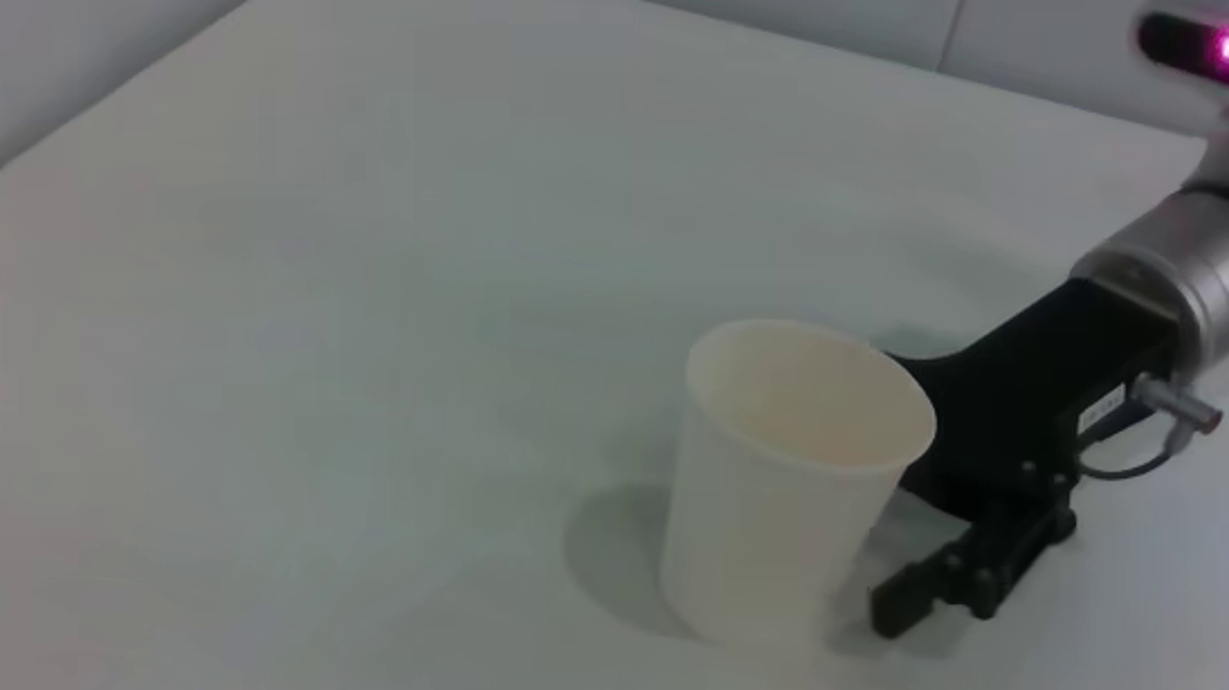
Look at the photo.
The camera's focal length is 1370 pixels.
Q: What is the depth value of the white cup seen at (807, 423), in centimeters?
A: 41.9 cm
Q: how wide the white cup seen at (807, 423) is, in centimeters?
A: 5.9 cm
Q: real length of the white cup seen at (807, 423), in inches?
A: 3.8 in
